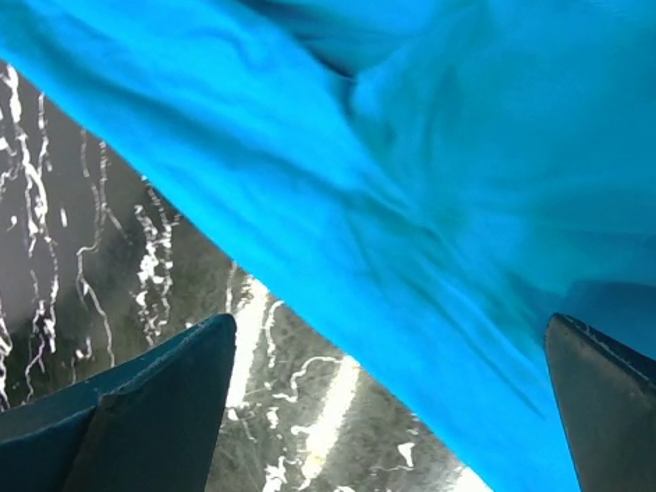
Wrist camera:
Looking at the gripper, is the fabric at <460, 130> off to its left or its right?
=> right
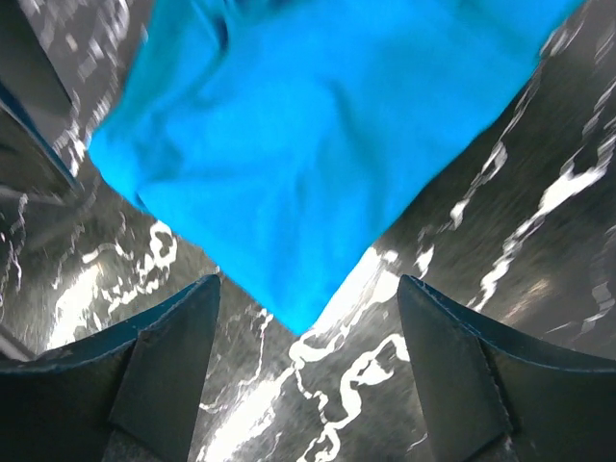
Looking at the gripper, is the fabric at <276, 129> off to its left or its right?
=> left
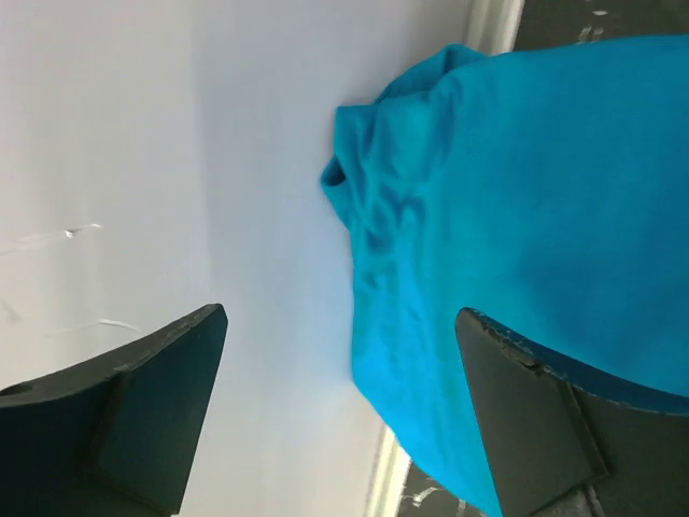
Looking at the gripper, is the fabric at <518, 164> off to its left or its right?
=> right
